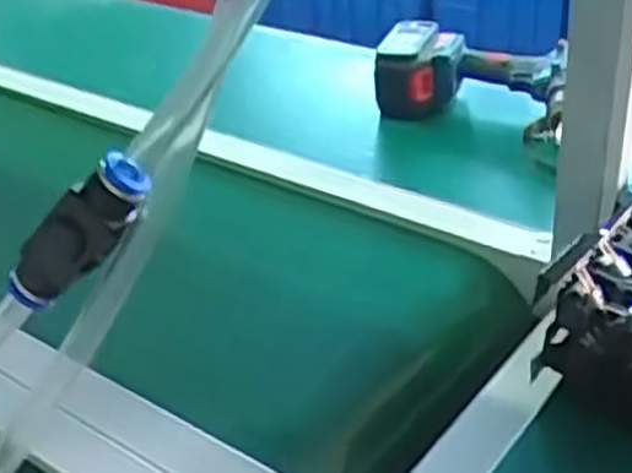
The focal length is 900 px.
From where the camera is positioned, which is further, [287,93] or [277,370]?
[287,93]

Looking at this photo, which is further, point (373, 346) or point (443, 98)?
point (443, 98)

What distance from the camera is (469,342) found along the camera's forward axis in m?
0.81

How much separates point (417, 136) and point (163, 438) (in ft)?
1.71

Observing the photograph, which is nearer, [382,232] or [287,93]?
[382,232]

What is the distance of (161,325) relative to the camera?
2.662ft

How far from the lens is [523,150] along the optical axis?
90.5 cm

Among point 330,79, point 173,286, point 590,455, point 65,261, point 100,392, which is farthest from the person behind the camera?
point 330,79

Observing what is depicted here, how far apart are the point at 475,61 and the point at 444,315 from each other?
13.05 inches

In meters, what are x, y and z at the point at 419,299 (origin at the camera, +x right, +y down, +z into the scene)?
(0.090, 0.055, 0.781)

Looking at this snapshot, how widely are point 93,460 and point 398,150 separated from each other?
1.690 ft

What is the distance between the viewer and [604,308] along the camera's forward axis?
0.58m

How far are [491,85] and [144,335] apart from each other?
0.47m

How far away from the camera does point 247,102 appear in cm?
115.0

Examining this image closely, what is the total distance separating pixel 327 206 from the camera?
0.87 meters

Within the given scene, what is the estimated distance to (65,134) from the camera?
1.21 meters

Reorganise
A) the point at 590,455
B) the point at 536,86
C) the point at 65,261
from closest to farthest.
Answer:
the point at 65,261 → the point at 590,455 → the point at 536,86

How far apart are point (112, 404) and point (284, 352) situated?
0.21 metres

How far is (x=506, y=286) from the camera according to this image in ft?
2.56

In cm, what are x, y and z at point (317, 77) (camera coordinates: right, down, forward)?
(0.2, -19.4, 110.4)

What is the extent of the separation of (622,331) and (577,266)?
5.4 cm

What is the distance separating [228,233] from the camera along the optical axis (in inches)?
31.38

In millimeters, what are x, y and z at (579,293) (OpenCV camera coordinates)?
(173, 37, 587)
